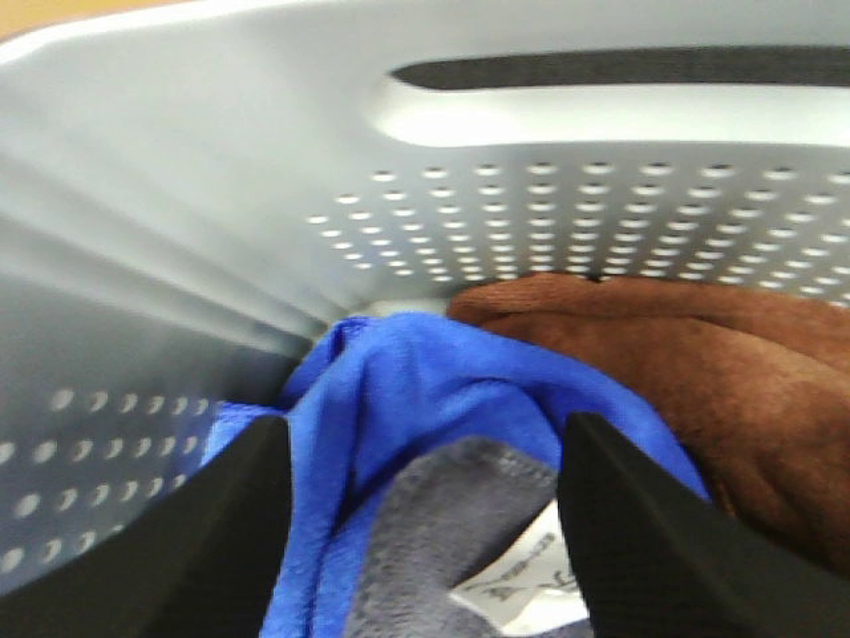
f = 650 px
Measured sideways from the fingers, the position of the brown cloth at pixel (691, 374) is 3 inches right.
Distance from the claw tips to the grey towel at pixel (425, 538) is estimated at 1 inch.
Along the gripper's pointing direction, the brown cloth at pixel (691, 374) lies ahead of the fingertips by 2 inches.
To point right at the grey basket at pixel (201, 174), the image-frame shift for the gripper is up.
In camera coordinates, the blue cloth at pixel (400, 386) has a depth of 6 inches.
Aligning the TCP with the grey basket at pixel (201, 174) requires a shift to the left.
